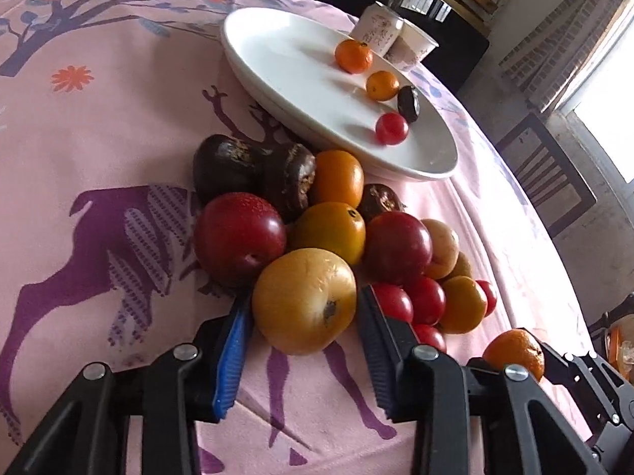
Operator: Moving the red tomato at (425, 291) horizontally to reach the yellow-brown round fruit at (304, 296): right or left?
Robot: left
Operator: From the camera's view, does the yellow round fruit at (327, 225) sit to the right or to the left of the red tomato at (425, 291)?
Robot: left
Operator: to bring the white plate at (279, 52) to the red tomato at (425, 291), closer to camera or farther from camera?
Robot: closer
Operator: Given the red tomato at (425, 291), is the white plate at (279, 52) left or right of it in the image?
Robot: left
Operator: How does the white plate at (279, 52) compare with the yellow round fruit at (327, 225) in distance from the camera? Answer closer or farther.
Robot: farther
